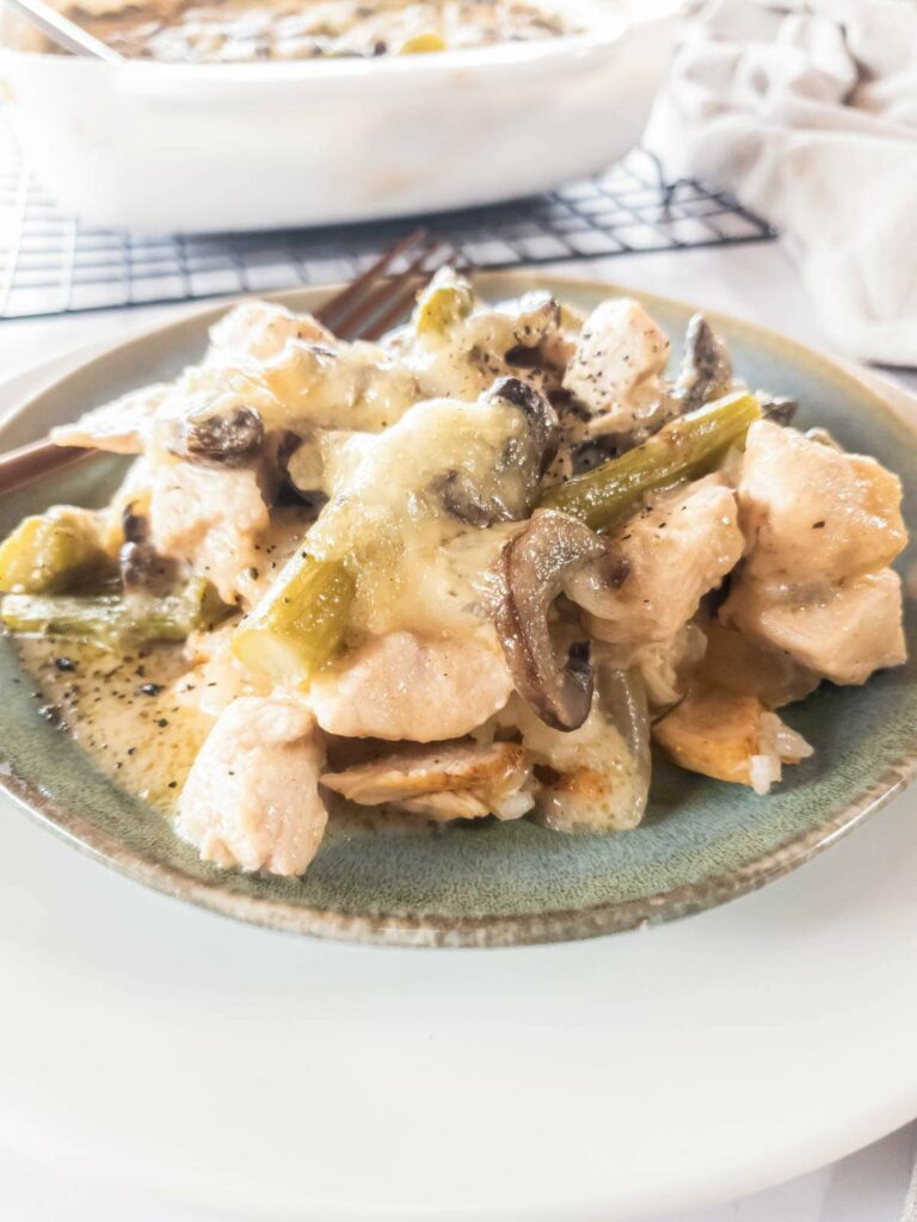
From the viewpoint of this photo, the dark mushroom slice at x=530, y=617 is thirty-three centimetres away.
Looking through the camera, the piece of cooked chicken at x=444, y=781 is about thirty-three centimetres away.
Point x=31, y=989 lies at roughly thirty-two centimetres from the camera.
